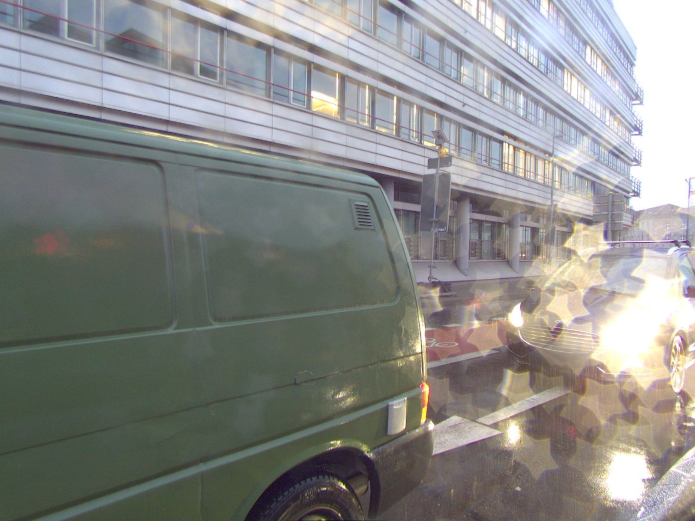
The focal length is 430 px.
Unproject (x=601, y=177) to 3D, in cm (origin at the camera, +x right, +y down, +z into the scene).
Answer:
(2048, -649, 3518)

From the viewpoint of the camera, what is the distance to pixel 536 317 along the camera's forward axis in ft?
17.1

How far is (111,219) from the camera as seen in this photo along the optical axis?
1.16 metres

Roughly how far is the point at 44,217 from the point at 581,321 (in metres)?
5.17

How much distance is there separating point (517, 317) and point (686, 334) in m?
1.84

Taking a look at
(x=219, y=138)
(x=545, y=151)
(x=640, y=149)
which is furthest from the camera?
(x=640, y=149)

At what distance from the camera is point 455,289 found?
57.6 feet

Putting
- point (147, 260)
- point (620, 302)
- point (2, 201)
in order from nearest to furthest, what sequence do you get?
1. point (2, 201)
2. point (147, 260)
3. point (620, 302)

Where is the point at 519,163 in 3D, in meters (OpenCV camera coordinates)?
(10.26, -5.56, 25.83)

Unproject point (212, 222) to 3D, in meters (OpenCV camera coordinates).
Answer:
(-0.42, -0.11, 1.33)

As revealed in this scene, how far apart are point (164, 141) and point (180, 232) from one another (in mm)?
286

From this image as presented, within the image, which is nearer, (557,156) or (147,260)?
(147,260)

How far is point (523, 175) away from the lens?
2456 cm

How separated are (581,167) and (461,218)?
15.9 metres

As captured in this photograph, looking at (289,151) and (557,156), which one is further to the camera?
(557,156)

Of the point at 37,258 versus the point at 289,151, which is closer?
the point at 37,258

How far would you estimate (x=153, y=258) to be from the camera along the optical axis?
1.20m

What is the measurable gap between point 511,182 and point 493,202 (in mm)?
1721

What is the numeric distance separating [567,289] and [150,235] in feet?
19.0

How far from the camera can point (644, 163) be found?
47537 millimetres

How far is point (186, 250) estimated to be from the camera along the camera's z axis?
1243mm

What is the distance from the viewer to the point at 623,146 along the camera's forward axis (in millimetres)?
40051

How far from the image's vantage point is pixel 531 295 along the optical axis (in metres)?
5.83
